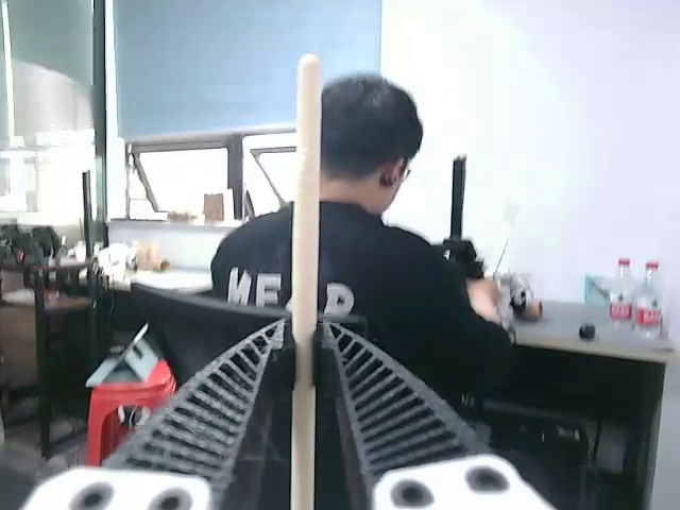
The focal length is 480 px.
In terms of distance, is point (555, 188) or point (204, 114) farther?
point (204, 114)

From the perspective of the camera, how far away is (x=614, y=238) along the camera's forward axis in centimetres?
168.9

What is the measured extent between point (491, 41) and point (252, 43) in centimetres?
106.7

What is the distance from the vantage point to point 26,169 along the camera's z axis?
2.40 meters

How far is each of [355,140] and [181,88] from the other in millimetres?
2020

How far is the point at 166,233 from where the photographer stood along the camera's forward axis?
8.398ft

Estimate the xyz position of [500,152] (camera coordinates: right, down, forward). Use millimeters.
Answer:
(625, -358, 1812)

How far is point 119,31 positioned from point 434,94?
1.75 meters

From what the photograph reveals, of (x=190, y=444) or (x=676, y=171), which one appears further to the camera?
(x=676, y=171)

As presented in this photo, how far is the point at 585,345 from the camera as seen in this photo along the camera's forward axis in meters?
1.38

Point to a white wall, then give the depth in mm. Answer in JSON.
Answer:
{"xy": [531, 128], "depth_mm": 1760}

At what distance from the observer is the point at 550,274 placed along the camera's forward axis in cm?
180.1

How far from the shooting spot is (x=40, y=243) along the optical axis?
2.01 metres

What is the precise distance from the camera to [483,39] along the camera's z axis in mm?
1787

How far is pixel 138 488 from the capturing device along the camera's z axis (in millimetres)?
71

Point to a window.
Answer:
[214, 64]

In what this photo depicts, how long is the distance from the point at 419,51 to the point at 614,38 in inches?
26.36

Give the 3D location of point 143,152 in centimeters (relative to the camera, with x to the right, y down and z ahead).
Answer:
(-102.0, -51.3, 259.8)

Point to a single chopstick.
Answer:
(306, 213)
